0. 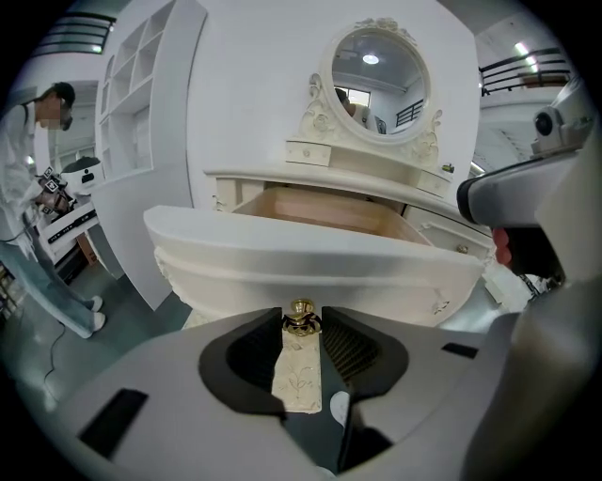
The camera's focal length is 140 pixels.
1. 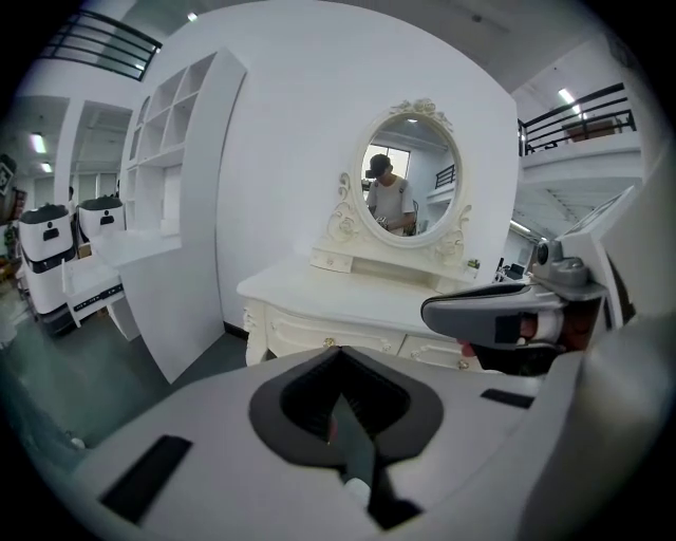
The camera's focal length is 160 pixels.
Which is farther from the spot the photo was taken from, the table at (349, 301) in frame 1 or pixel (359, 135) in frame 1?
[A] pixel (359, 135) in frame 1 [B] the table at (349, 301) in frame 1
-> [A]
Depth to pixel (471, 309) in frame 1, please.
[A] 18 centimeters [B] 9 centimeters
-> [B]
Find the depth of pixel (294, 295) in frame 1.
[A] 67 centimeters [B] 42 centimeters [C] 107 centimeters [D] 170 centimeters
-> [B]
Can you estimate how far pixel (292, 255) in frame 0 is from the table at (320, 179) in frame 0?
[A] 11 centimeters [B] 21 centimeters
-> [B]
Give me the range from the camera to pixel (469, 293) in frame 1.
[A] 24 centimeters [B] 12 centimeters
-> [B]
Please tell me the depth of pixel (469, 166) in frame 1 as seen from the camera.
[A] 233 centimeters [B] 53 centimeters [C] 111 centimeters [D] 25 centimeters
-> [B]
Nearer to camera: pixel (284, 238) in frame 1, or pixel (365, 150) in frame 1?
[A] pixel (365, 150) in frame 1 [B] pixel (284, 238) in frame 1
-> [A]
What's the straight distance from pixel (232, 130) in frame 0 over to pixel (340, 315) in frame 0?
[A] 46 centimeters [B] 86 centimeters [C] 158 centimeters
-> [B]
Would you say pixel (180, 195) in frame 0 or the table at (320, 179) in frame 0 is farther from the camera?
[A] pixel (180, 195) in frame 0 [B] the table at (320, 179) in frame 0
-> [A]
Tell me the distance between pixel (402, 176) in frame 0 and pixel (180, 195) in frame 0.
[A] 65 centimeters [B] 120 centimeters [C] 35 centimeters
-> [B]
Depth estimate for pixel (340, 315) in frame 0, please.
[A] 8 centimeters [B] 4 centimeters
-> [A]
